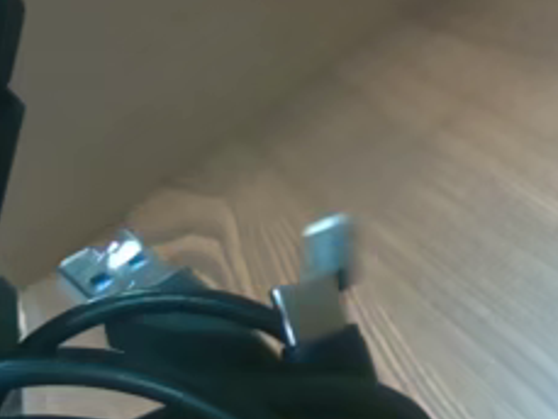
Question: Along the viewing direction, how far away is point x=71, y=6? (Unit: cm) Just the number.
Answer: 82.2

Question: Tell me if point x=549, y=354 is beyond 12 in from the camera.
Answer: Yes.

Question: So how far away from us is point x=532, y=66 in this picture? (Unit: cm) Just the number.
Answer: 65.4

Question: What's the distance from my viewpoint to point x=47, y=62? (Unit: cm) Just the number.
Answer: 83.3

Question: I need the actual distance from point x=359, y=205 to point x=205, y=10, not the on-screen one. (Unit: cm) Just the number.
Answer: 31.8

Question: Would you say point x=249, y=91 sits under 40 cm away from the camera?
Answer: No.

